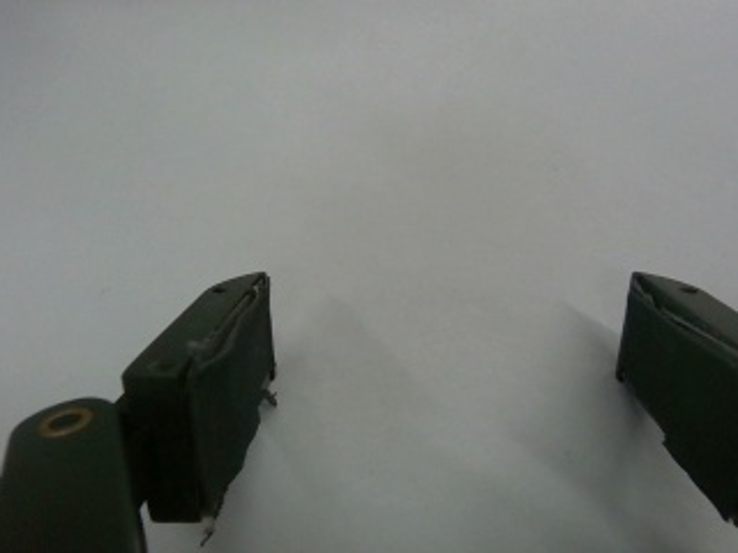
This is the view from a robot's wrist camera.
### Is the surface at (372, 226) further back in the scene than the surface at (335, 468)?
Yep

### Is the surface at (354, 146) further back in the scene than the surface at (706, 519)?
Yep

### Is the surface at (529, 100) further back in the scene than the surface at (713, 247)?
Yep

